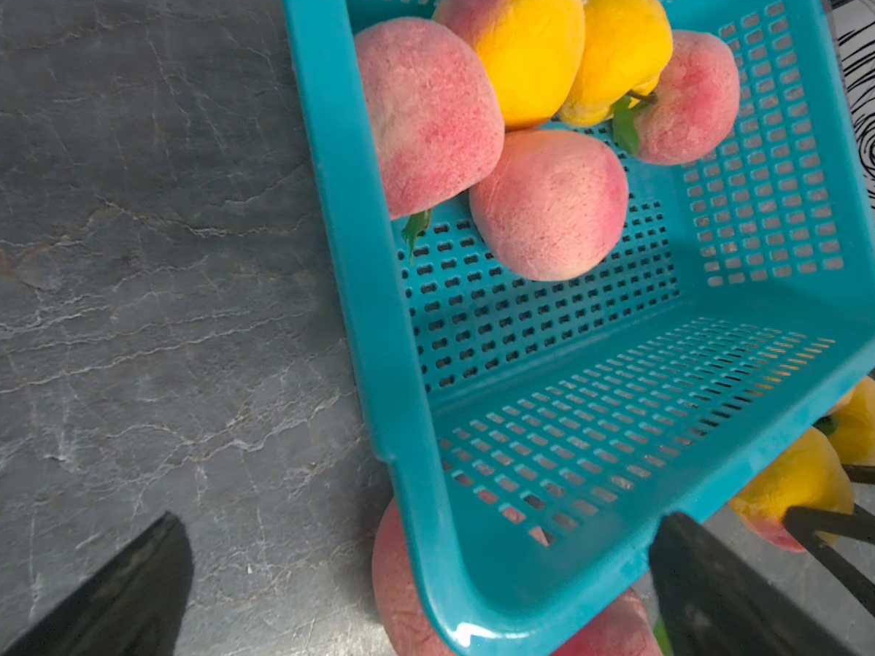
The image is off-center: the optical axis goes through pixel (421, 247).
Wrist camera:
**Question:** From the gripper camera's point of view, where exactly is the pink peach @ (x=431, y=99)? Please answer with x, y, z in centimeters using the axes x right, y down, z forward.
**Answer:** (0.4, -5.1, 17.0)

